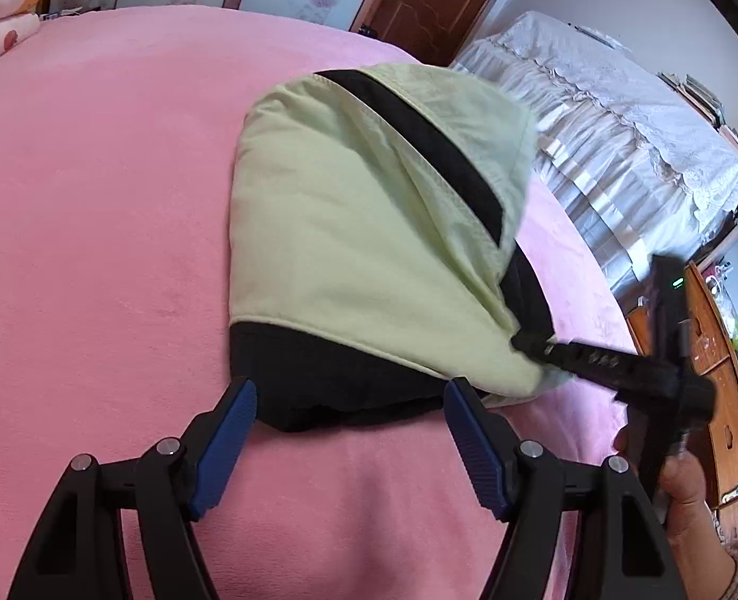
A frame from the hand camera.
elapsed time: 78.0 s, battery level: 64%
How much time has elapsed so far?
78.0 s
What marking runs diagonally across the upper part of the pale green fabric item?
A black stripe
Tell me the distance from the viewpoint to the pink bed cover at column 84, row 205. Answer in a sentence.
Measured from the camera, the pink bed cover at column 84, row 205 is 163 mm away.
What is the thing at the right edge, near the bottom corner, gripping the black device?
It is a person's hand.
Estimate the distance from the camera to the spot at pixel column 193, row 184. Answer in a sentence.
The spot at pixel column 193, row 184 sits 223 mm from the camera.
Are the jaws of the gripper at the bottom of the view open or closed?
Open
